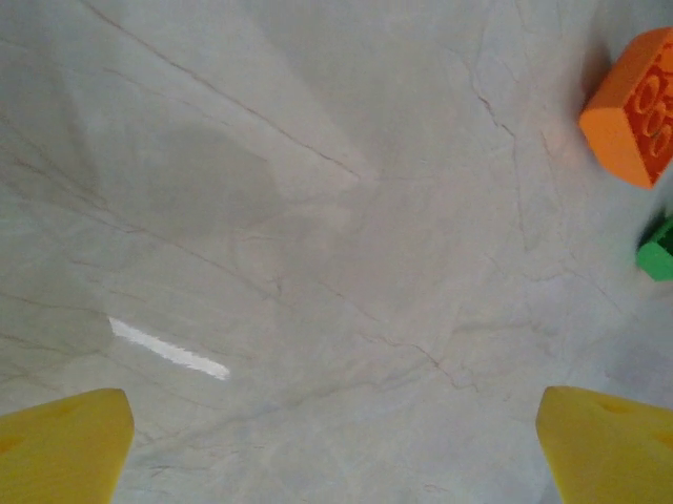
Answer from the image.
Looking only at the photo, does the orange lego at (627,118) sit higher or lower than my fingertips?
higher
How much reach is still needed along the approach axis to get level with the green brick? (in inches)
about 6.2 inches
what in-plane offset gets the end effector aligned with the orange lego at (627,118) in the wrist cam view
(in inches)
4.1 inches right, then 2.0 inches up
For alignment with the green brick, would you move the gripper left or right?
right
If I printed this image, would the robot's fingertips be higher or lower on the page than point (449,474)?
higher
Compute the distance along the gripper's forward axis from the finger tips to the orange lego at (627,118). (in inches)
about 3.3 inches
